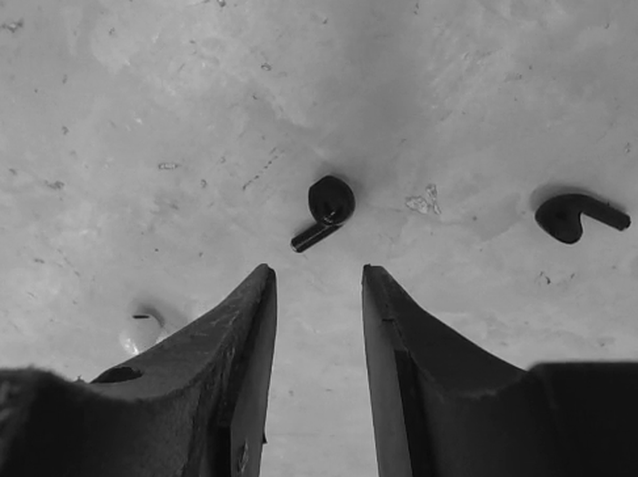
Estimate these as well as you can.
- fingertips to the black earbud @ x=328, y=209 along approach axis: 28 millimeters.
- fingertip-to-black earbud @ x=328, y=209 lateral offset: 2 millimeters to the right.
